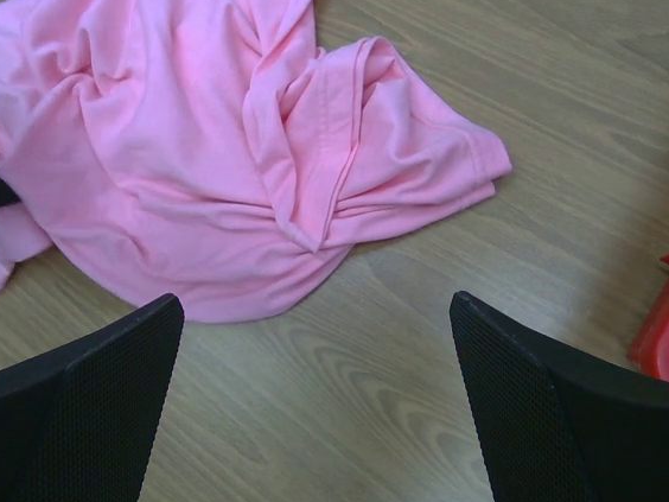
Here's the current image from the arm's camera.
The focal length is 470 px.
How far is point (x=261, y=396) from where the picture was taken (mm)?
around 296 mm
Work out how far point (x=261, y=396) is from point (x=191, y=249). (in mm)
around 110 mm
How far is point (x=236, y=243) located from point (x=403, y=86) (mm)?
around 151 mm
